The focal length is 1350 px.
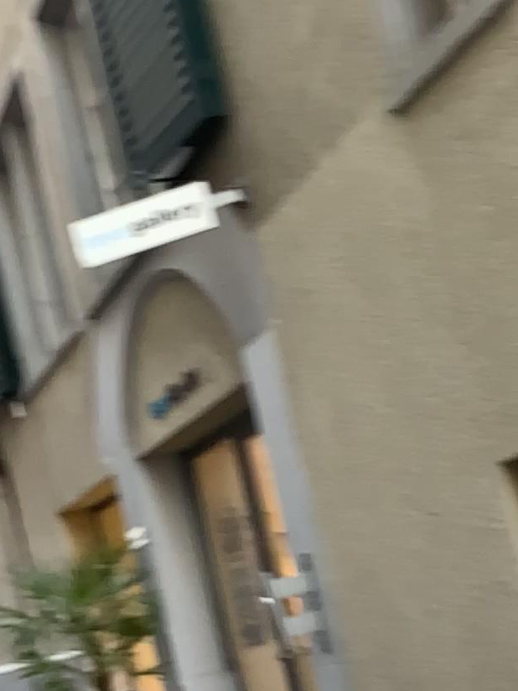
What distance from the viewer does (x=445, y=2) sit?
4.12 metres

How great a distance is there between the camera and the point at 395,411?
4.47 meters

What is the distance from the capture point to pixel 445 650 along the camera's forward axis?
4.33 meters

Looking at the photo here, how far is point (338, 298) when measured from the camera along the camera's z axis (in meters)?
4.77

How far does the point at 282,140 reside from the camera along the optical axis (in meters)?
5.03

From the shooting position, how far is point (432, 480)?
4278 millimetres

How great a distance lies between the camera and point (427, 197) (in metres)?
4.10
